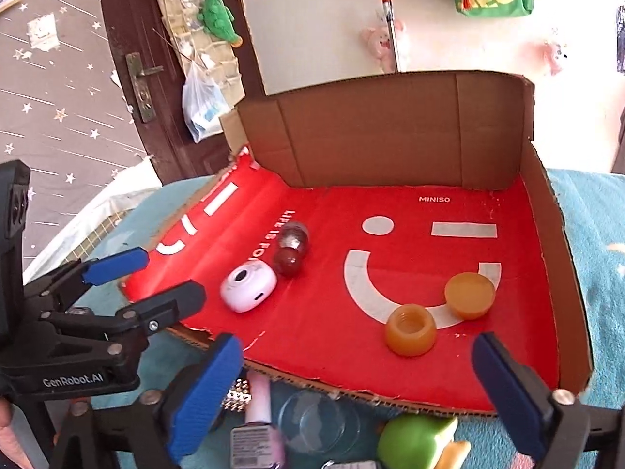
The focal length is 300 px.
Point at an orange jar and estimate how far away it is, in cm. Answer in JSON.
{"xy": [410, 330], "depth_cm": 18.8}
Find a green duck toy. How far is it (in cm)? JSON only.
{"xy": [418, 445], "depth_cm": 12.0}
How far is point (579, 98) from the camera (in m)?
0.91
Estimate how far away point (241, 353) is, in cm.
10.8
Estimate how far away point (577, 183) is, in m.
0.31
